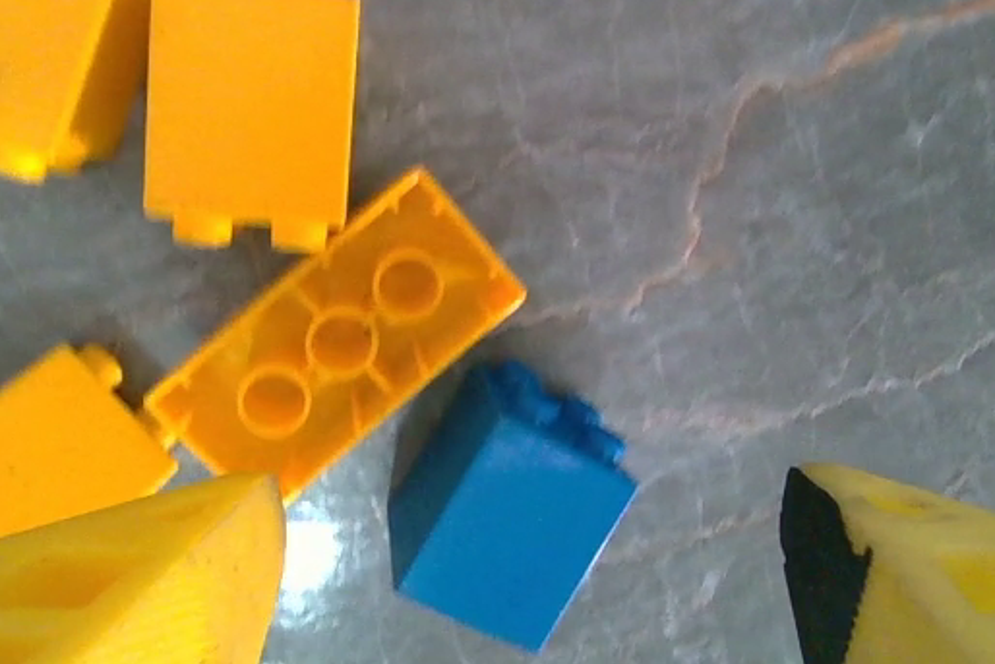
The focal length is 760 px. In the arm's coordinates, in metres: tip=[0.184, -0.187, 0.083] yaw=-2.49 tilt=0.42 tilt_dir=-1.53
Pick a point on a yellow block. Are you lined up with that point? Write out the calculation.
Yellow block: pixel (252, 57)
Spot straight below the gripper: (445, 351)
Gap right in the picture ≈ -0.033 m
Gap up in the picture ≈ 0.059 m
Picture right, in the arm's axes = (cos(yaw), sin(yaw)) = (cos(-2.49), sin(-2.49)) = (-0.795, -0.606)
Picture up, in the arm's axes = (-sin(yaw), cos(yaw)) = (0.606, -0.795)
Move = gap right × picture right + gap up × picture up = -0.033 × (-0.795, -0.606) + 0.059 × (0.606, -0.795) = (0.062, -0.027) m
New position = tip + move = (0.184, -0.187) + (0.062, -0.027) = (0.246, -0.214) m
Distance to move = √(0.062² + (-0.027)²) = 0.068 m
Lined up (within 0.02 m)? 0.068 ≥ 0.02, so no
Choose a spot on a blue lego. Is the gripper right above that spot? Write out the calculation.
Blue lego: pixel (508, 508)
Spot straight below the gripper: (445, 351)
Gap right in the picture ≈ 0.007 m
Gap up in the picture ≈ -0.022 m
Picture right, in the arm's axes = (cos(yaw), sin(yaw)) = (cos(-2.49), sin(-2.49)) = (-0.795, -0.606)
Picture up, in the arm's axes = (-sin(yaw), cos(yaw)) = (0.606, -0.795)
Move = gap right × picture right + gap up × picture up = 0.007 × (-0.795, -0.606) + (-0.022) × (0.606, -0.795) = (-0.019, 0.013) m
New position = tip + move = (0.184, -0.187) + (-0.019, 0.013) = (0.165, -0.174) m
Distance to move = √((-0.019)² + 0.013²) = 0.023 m
Lined up (within 0.02 m)? 0.023 ≥ 0.02, so no
